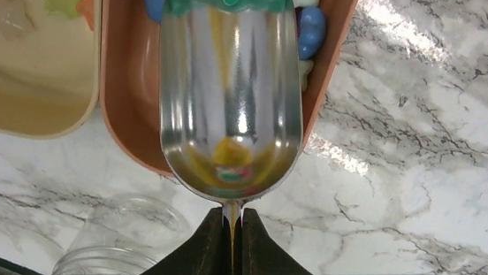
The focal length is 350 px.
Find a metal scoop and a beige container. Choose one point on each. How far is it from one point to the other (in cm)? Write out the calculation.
Metal scoop: at (232, 98), depth ≈ 13.1 cm
Beige container: at (31, 87), depth ≈ 19.8 cm
Difference across the image ≈ 12.1 cm
Depth difference = 19.8 − 13.1 = 6.7 cm
Straight-line distance = √(difference across the image² + depth difference²) = √(12.1² + 6.7²) = 13.8 cm
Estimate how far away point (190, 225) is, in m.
0.260
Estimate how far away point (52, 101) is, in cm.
19.8
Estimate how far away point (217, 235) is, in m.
0.107
